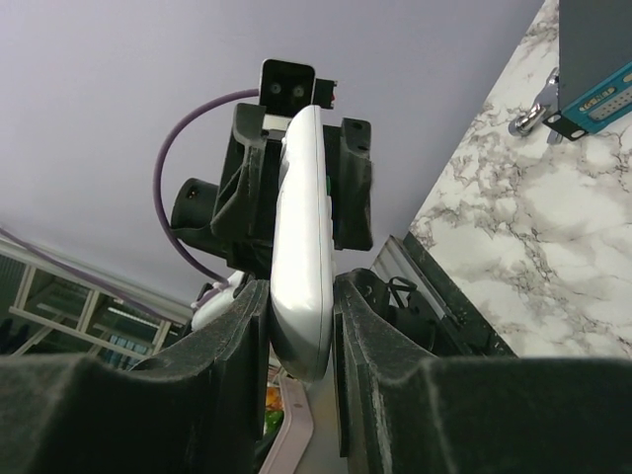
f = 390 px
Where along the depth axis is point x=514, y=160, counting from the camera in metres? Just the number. 0.474
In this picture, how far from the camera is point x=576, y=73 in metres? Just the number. 0.366
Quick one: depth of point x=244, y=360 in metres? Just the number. 0.086
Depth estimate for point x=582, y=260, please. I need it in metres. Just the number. 0.326
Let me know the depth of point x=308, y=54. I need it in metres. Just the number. 0.619
